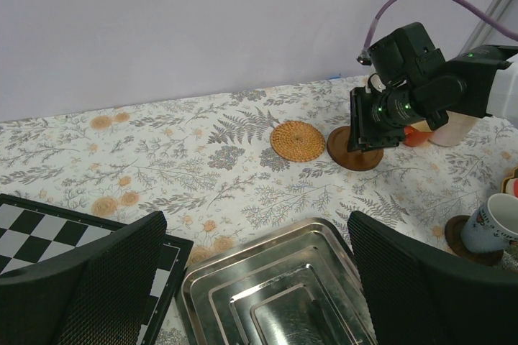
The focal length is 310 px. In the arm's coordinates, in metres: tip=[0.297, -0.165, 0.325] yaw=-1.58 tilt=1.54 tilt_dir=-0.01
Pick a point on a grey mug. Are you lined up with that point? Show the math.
Grey mug: pixel (499, 223)
Where the gripper would land if lowered straight down: (242, 341)
Offset right in the picture: about 0.339 m
Offset up in the picture: about 0.129 m
Picture right, in the arm's axes = (cos(yaw), sin(yaw)) = (cos(-1.58), sin(-1.58)) = (-0.009, -1.000)
Picture up, in the arm's axes = (-sin(yaw), cos(yaw)) = (1.000, -0.009)
Move = offset right * picture right + offset up * picture up = 0.339 * (-0.009, -1.000) + 0.129 * (1.000, -0.009) = (0.126, -0.340) m
New position = tip + move = (0.297, -0.165) + (0.126, -0.340) = (0.423, -0.505) m
Distance to move = sqrt(0.126^2 + (-0.340)^2) = 0.363 m
Lined up (within 0.02 m)? 0.363 >= 0.02, so no
